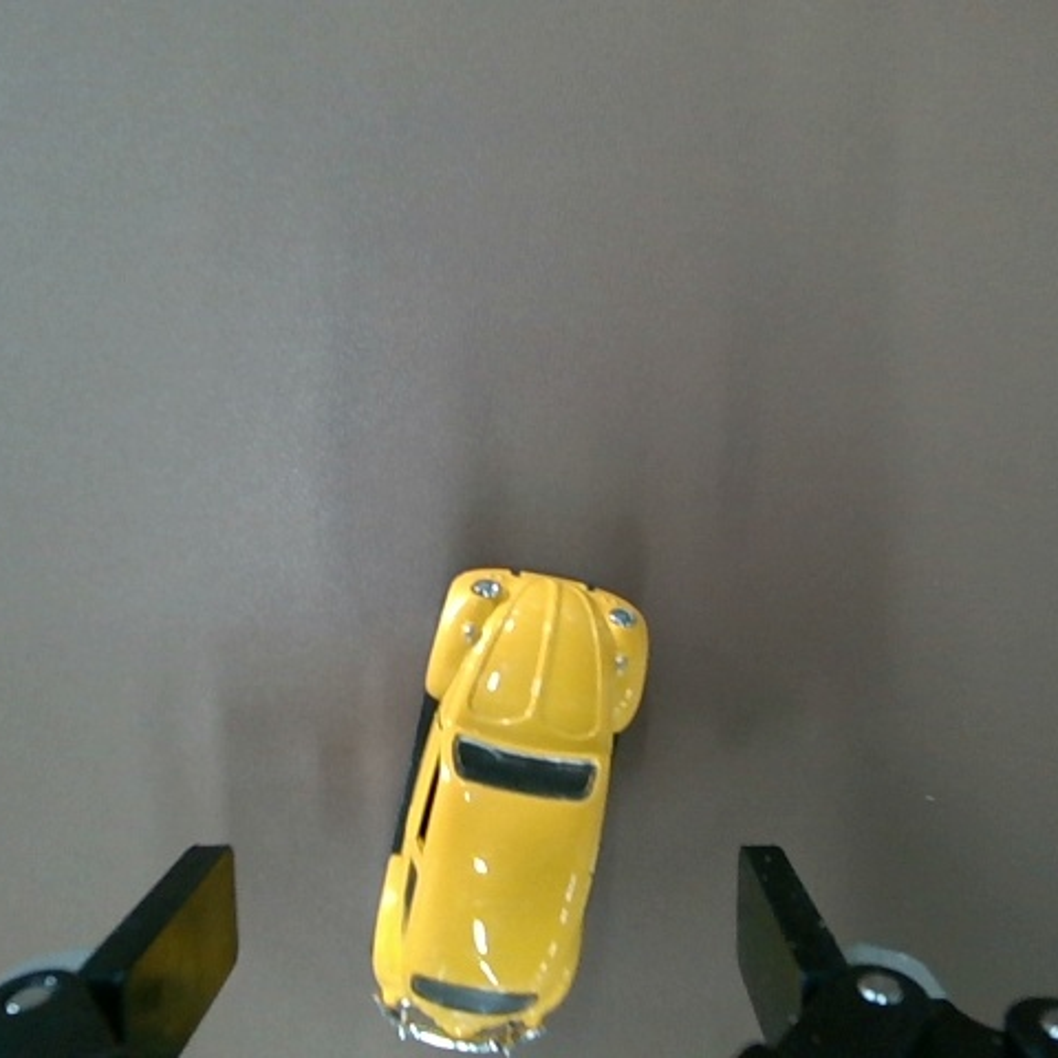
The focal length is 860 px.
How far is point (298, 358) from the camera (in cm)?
19.1
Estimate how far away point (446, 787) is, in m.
0.169
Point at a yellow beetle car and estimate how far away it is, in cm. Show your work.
Location: (538, 662)
Edge pixels: (407, 790), (599, 836)
Apparent span = sqrt((599 - 407)^2 + (836 - 790)^2) = 197 px
Real span: about 4.1 cm
Distance = focal length * real span / apparent span = 860 * 4.1 / 197 = 17.9 cm
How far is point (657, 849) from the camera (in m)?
0.202
